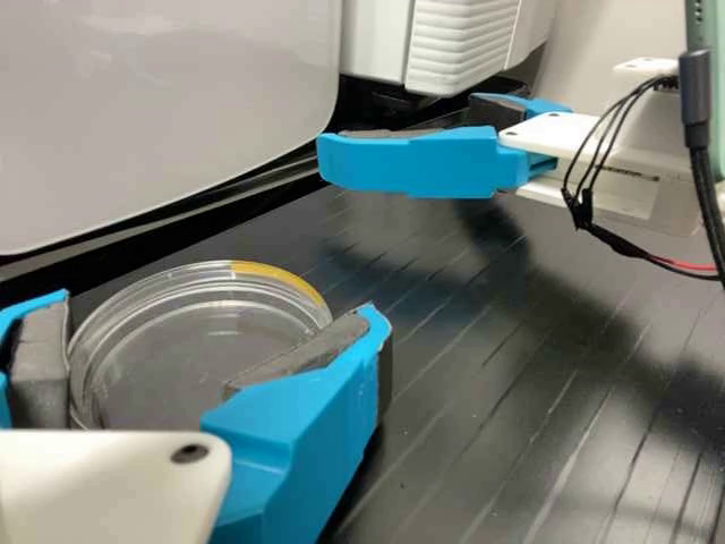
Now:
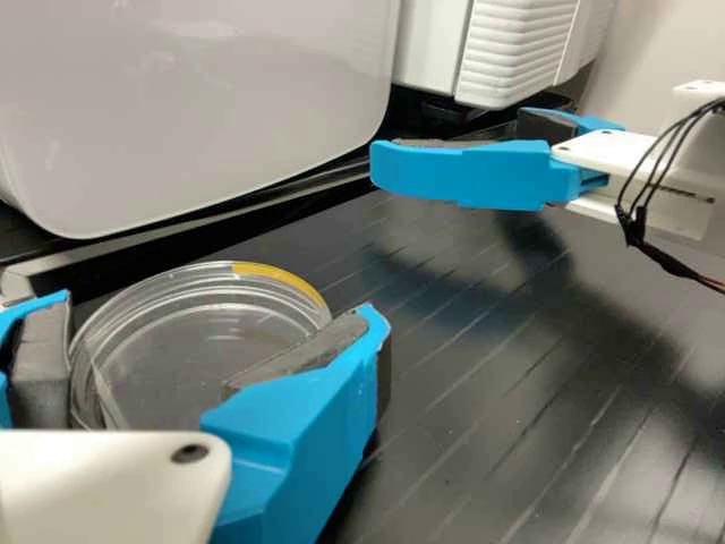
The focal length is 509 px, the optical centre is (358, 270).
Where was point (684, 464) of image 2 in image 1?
[641, 446]
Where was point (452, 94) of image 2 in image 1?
[402, 83]
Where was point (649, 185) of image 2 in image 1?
[593, 166]
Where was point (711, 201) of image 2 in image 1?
[657, 179]
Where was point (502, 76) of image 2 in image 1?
[450, 62]
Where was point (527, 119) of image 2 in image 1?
[477, 105]
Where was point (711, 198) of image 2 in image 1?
[657, 177]
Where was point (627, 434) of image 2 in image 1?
[584, 419]
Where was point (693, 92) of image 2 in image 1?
[633, 70]
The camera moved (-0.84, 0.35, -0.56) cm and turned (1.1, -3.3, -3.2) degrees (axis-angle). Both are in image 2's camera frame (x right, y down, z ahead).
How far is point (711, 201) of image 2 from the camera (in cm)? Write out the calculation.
Same point in image 1: (657, 179)
Lens distortion: small
With the camera's turn undone = (657, 179) rotated by (-1.1, 3.3, 3.2) degrees = (701, 204)
Disparity in x = 701 - 711 = -10 px
Pixels from centre = 701 - 358 = 343 px
Depth = (focal length * move right - pixels from centre * move ahead) / disparity = (509 * (-0.84) - 343 * (-0.56)) / (-10) = (-427.56 - (-192.08)) / (-10) = -235.48 / (-10) = 23.5 cm
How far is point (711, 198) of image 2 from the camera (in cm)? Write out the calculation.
Same point in image 1: (657, 177)
Lens distortion: small
With the camera's turn undone = (657, 177) rotated by (-1.1, 3.3, 3.2) degrees = (702, 202)
Disparity in x = 702 - 711 = -9 px, too small to triangulate
Depth by eye: about 23.2 cm
